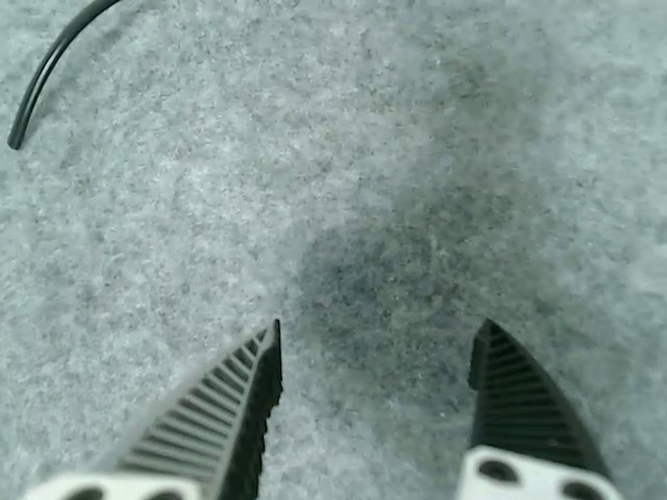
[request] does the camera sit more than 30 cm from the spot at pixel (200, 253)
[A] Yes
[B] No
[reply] B
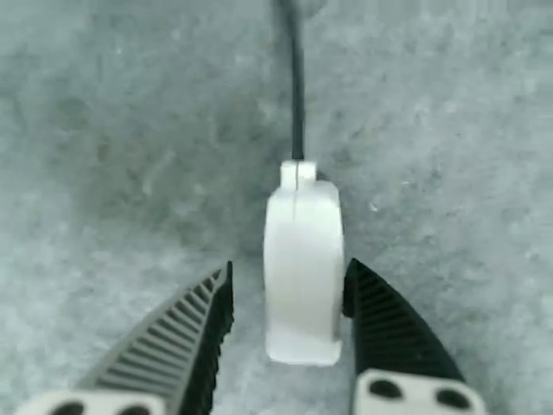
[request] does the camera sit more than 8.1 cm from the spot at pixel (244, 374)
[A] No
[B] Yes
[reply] B
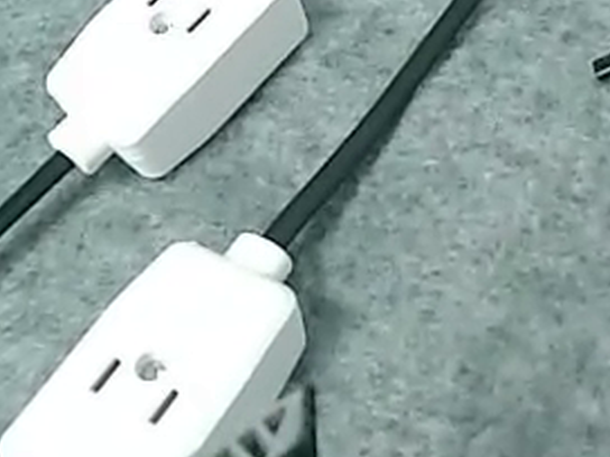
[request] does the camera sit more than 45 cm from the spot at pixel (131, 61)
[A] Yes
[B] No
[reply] B
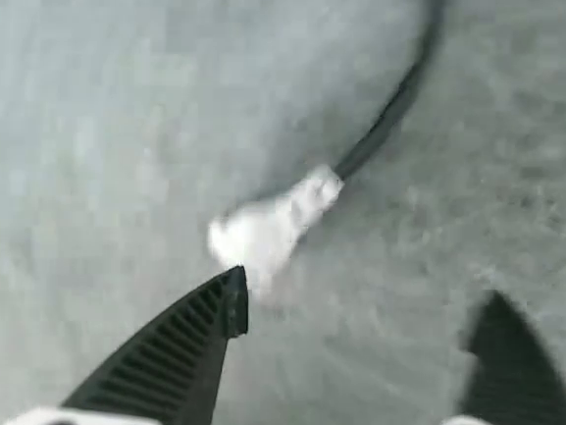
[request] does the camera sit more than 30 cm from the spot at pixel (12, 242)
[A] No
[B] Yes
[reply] A
